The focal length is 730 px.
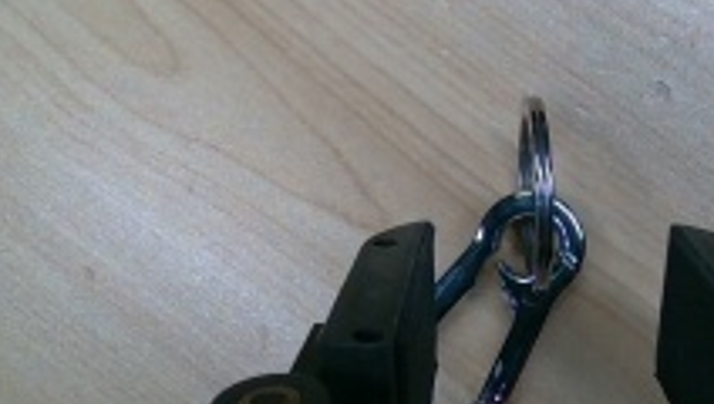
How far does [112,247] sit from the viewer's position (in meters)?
0.143

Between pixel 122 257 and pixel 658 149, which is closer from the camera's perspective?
pixel 658 149

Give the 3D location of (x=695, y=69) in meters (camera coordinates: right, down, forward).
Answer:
(0.058, -0.023, 0.120)

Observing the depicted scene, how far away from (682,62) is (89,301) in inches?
4.49

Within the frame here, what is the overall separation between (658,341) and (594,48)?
5.2 centimetres

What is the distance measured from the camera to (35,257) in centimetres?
14.6

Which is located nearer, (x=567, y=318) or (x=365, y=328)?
(x=365, y=328)

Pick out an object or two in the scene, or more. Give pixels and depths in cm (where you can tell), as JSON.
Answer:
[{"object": "carabiner", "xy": [506, 308], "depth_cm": 12.4}, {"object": "key ring", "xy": [537, 176]}]

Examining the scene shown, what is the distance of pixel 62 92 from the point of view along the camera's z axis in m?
0.148

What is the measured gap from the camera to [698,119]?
0.119 meters

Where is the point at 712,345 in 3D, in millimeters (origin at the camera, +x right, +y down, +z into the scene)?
(40, 16, 77)

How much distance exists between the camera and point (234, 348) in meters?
0.135

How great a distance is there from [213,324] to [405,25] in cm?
6.3

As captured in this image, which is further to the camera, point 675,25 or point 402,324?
point 675,25

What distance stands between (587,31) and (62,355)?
0.364 ft

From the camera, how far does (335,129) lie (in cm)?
13.4

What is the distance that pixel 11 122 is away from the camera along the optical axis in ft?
0.491

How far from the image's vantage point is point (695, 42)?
12.0 cm
